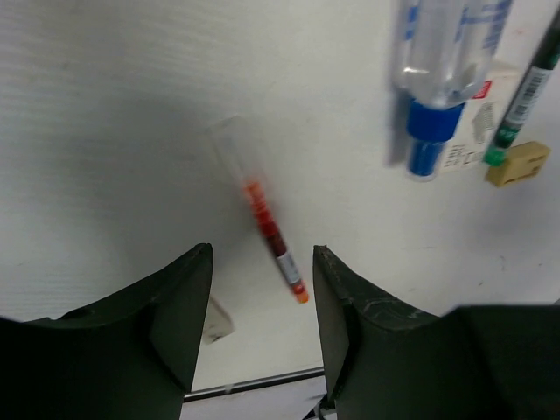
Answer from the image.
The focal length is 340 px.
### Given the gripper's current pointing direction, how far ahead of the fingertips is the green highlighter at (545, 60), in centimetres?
9.1

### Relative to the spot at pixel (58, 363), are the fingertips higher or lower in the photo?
higher

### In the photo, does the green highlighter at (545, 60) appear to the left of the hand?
no

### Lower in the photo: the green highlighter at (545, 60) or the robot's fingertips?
the robot's fingertips

